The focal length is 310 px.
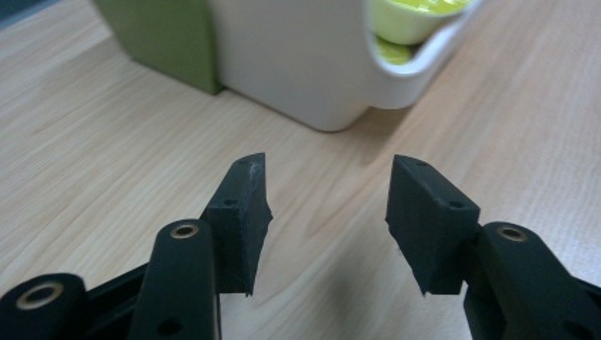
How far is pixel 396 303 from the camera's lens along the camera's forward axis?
0.124 m

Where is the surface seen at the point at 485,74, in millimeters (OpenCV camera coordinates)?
(119, -62, 196)

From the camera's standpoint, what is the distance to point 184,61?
21.0 centimetres

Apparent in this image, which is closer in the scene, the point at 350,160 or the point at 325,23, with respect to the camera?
the point at 325,23

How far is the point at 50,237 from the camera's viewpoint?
17.1 cm

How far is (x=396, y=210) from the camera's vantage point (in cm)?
10.0

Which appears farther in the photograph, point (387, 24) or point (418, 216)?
point (387, 24)

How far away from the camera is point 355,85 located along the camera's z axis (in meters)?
0.136

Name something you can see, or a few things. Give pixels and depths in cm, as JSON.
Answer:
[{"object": "box", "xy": [298, 64], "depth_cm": 15.1}]

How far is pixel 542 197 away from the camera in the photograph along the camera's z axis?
141mm

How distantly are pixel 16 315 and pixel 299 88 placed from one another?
5.58 inches

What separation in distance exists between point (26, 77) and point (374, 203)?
34.1cm

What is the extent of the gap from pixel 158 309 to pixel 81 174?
0.188 metres

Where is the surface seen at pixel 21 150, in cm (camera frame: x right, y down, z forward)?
(-20.2, -1.4, 22.1)

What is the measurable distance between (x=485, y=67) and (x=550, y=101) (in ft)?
0.144

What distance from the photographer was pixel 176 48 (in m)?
0.204

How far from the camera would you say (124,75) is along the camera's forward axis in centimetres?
26.2

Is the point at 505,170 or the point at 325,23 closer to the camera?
the point at 325,23
